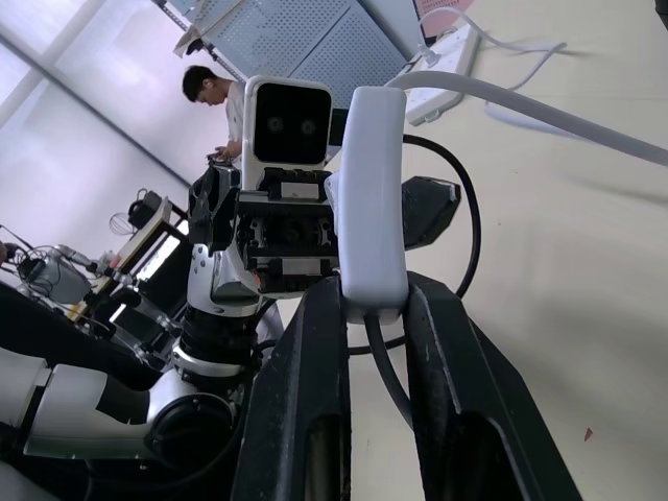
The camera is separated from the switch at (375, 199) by 3.7 inches.
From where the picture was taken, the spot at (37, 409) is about 11.5 inches away.
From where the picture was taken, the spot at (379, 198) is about 3.7 inches away.
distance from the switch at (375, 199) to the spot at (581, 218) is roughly 9.9 inches
